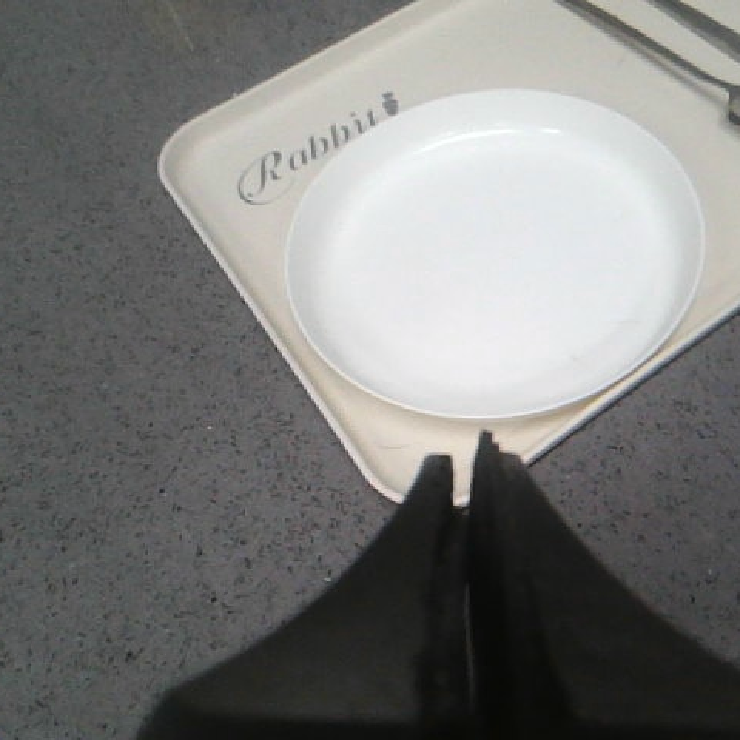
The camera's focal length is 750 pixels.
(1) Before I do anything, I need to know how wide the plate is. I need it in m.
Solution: Approximately 0.182 metres.
